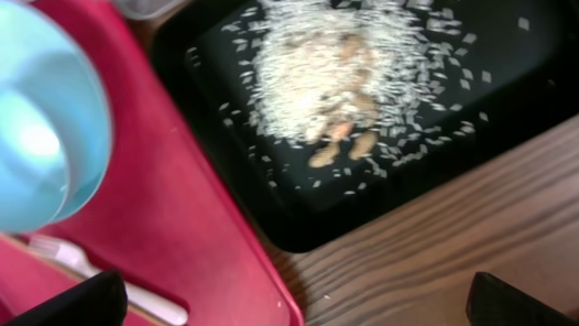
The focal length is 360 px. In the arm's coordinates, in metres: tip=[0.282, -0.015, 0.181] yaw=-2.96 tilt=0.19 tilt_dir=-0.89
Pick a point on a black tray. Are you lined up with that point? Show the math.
Black tray: pixel (561, 65)
Spot straight below the gripper: (320, 140)
Error right in the picture ≈ 0.166 m
Error up in the picture ≈ 0.056 m
Picture right, in the arm's axes = (cos(yaw), sin(yaw)) = (cos(-2.96), sin(-2.96)) = (-0.984, -0.181)
Picture up, in the arm's axes = (-sin(yaw), cos(yaw)) = (0.181, -0.984)
Move = error right * picture right + error up * picture up = 0.166 * (-0.984, -0.181) + 0.056 * (0.181, -0.984) = (-0.153, -0.085) m
New position = tip + move = (0.282, -0.015) + (-0.153, -0.085) = (0.129, -0.100) m
Length of the move = sqrt((-0.153)^2 + (-0.085)^2) = 0.175 m
Lined up (within 0.02 m)? 0.175 >= 0.02, so no
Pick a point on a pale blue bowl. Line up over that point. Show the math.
Pale blue bowl: pixel (29, 115)
Spot straight below the gripper: (320, 140)
Error right in the picture ≈ -0.244 m
Error up in the picture ≈ 0.015 m
Picture right, in the arm's axes = (cos(yaw), sin(yaw)) = (cos(-2.96), sin(-2.96)) = (-0.984, -0.181)
Picture up, in the arm's axes = (-sin(yaw), cos(yaw)) = (0.181, -0.984)
Move = error right * picture right + error up * picture up = -0.244 * (-0.984, -0.181) + 0.015 * (0.181, -0.984) = (0.243, 0.029) m
New position = tip + move = (0.282, -0.015) + (0.243, 0.029) = (0.525, 0.014) m
Length of the move = sqrt(0.243^2 + 0.029^2) = 0.245 m
Lined up before moving (within 0.02 m)? 0.245 >= 0.02, so no
